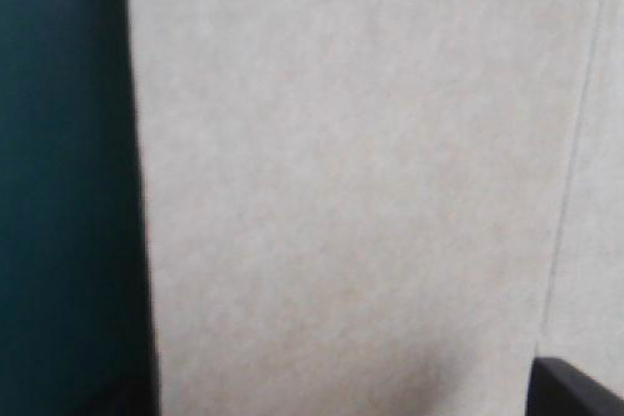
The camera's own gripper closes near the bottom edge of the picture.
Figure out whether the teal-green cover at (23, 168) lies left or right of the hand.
left
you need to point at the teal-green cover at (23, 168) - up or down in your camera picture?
up
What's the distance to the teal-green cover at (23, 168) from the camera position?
about 9.9 cm
